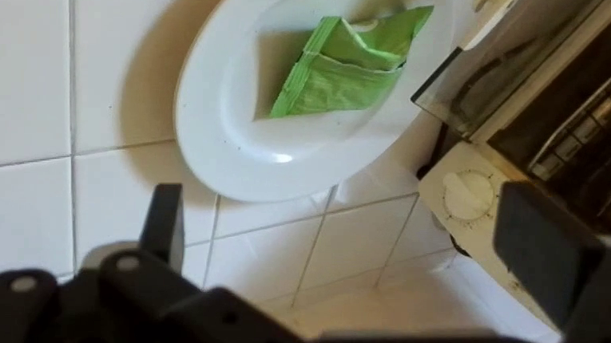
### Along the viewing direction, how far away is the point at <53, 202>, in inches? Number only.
14.5

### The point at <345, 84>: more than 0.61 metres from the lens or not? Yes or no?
no

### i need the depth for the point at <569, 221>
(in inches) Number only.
5.5

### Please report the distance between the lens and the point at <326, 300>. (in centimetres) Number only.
64.3

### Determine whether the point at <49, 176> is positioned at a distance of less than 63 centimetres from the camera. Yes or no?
yes

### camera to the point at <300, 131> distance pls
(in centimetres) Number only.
42.7

